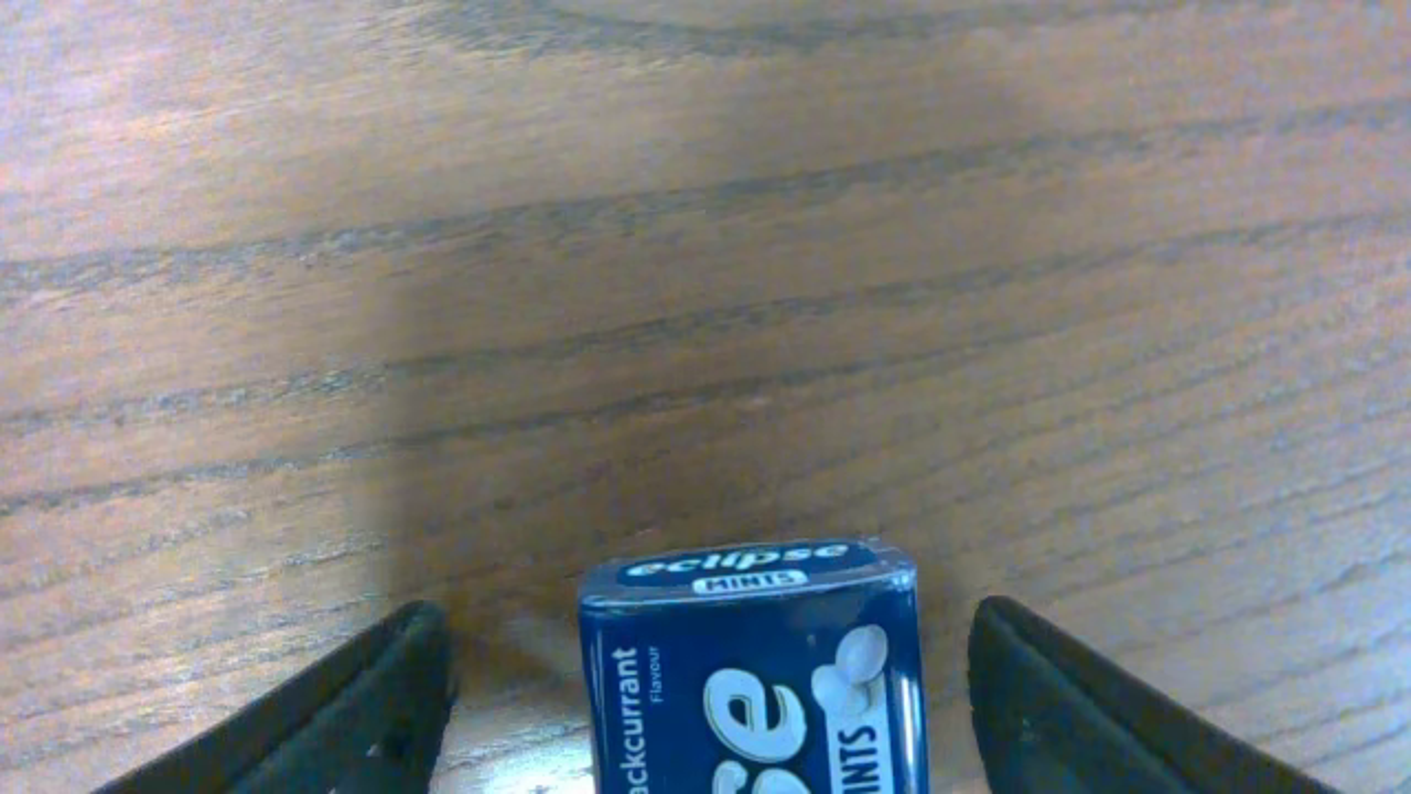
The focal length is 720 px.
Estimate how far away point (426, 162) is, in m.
0.102
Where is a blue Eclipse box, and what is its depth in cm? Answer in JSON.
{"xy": [752, 647], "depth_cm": 7.8}
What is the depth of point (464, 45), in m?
0.103
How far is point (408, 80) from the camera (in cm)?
10.2
